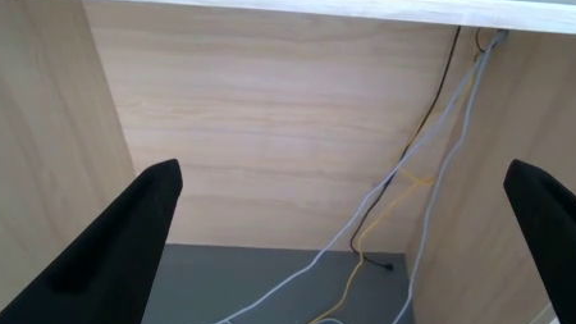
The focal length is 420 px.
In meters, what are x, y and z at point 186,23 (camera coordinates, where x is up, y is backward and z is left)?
(0.251, -0.828, 0.183)

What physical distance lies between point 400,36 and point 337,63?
128 millimetres

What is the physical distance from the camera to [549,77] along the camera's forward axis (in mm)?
619

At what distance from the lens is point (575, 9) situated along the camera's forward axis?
260 millimetres

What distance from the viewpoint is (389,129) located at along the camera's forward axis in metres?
0.959

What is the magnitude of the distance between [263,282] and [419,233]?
1.475ft

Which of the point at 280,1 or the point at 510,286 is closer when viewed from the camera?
the point at 280,1

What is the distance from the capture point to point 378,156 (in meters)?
1.015

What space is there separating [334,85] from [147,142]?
0.450 meters

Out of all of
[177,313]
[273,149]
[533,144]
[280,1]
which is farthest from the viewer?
[177,313]

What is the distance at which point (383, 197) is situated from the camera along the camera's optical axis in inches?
43.30

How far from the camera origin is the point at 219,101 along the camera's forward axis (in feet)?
3.081

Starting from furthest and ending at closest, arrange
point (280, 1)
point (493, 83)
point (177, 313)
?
point (177, 313), point (493, 83), point (280, 1)

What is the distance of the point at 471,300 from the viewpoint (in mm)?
805

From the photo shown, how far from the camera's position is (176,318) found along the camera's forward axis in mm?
1135

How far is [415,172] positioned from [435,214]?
0.371 feet

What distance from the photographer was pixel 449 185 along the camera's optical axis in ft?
3.093

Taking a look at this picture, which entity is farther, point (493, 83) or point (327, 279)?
point (327, 279)

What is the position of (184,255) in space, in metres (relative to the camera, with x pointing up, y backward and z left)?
(-0.274, -1.259, 0.293)

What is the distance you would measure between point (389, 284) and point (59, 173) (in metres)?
0.864

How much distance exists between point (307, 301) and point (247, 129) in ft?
1.658

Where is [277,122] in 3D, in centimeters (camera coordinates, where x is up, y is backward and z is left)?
(8.4, -96.5, 2.0)
